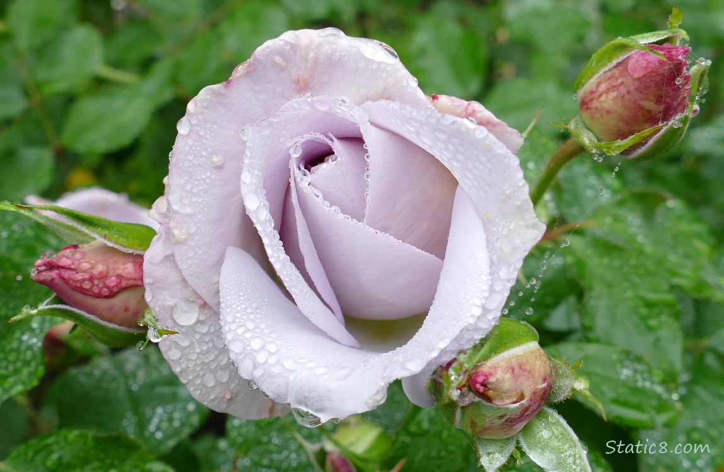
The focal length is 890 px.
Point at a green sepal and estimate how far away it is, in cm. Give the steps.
Pixel: (104, 228)
Opposite edges: (12, 203), (150, 242)
Size in the image = sqrt((150 - 12)^2 + (242 - 203)^2) = 143 px
Real size: about 2.9 cm
Distance = focal length * real size / size in the image = 890 * 2.9 / 143 = 18.0 cm
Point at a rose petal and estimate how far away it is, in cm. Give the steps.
Pixel: (488, 202)
Opposite edges: (449, 116), (498, 316)
Size in the image = sqrt((498 - 449)^2 + (316 - 116)^2) = 206 px
Real size: about 3.6 cm
Distance = focal length * real size / size in the image = 890 * 3.6 / 206 = 15.6 cm
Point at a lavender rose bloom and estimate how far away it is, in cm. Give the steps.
Pixel: (332, 231)
Opposite edges: (182, 379), (463, 101)
Size in the image = sqrt((463 - 182)^2 + (379 - 101)^2) = 395 px
Real size: about 7.3 cm
Distance = focal length * real size / size in the image = 890 * 7.3 / 395 = 16.4 cm
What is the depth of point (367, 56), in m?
0.162
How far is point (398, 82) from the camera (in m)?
0.162
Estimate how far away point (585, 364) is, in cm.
23.1
